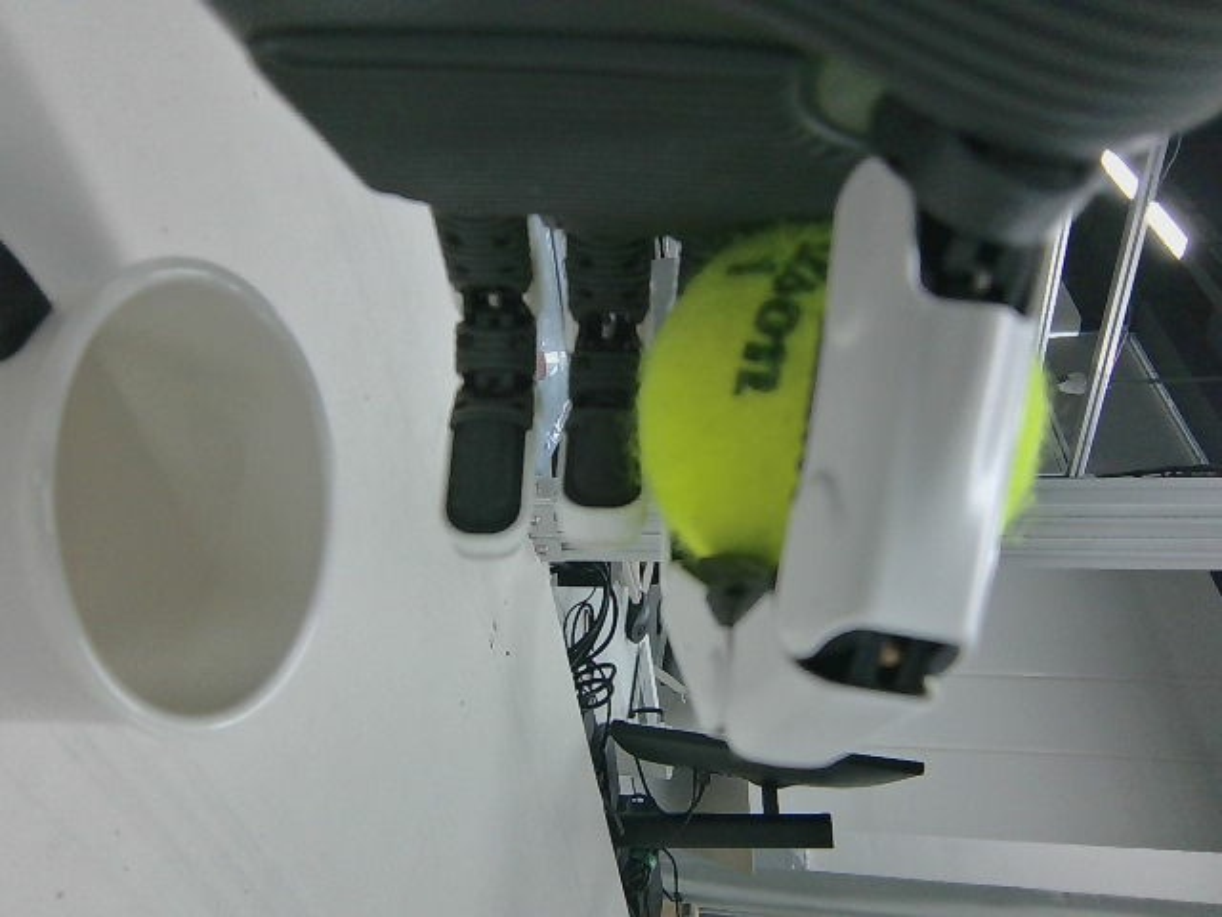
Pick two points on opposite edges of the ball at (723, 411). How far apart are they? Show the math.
Real size ≈ 4.1 cm
Edges: (706, 558), (745, 239)
Apparent size = √((745 − 706)² + (558 − 239)²) = 321 px
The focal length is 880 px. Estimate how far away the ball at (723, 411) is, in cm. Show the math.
Distance from the camera = focal length × real size ÷ apparent size = 880 × 4.1 ÷ 321 = 11.2 cm
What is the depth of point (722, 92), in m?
0.086
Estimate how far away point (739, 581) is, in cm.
10.6
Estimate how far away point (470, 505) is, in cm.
17.9
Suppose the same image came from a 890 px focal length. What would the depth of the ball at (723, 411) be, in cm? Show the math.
Distance from the camera = focal length × real size ÷ apparent size = 890 × 4.1 ÷ 321 = 11.4 cm
